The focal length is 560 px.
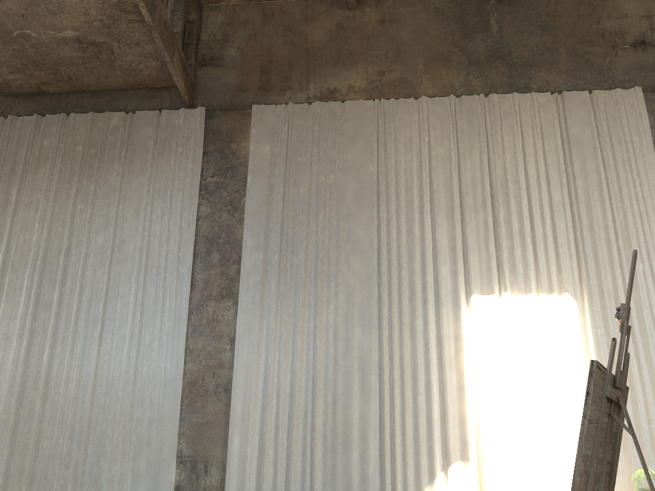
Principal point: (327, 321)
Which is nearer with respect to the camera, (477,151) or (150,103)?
(477,151)

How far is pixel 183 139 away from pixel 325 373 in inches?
224

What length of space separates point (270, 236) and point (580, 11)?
8.12 metres

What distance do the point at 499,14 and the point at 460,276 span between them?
6.15m

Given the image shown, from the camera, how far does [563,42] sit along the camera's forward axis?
1158cm

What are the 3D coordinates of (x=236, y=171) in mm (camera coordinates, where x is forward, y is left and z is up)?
(11268, 1814, 3017)

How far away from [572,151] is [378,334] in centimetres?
510

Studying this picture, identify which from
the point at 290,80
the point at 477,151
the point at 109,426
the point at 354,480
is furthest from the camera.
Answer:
the point at 290,80

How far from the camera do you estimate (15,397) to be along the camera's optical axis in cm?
995

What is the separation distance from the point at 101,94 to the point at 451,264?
8.32 m

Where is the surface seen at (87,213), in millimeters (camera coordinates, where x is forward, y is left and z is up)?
(11044, 4719, 2116)

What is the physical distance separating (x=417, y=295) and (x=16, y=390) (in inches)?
288

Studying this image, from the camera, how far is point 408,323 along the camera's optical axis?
988 cm

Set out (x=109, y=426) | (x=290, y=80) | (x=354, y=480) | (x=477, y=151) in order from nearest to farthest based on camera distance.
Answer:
(x=354, y=480), (x=109, y=426), (x=477, y=151), (x=290, y=80)

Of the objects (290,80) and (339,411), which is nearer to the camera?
(339,411)

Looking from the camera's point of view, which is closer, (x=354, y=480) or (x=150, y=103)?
(x=354, y=480)

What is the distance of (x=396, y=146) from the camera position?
1094 cm

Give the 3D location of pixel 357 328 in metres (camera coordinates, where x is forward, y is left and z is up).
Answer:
(9.90, -0.54, -0.13)

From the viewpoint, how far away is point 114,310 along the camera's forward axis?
34.1 feet

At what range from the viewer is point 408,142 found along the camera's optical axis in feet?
35.9

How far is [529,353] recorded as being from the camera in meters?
9.53

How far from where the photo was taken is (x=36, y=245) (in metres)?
10.9

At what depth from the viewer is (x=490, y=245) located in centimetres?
1016
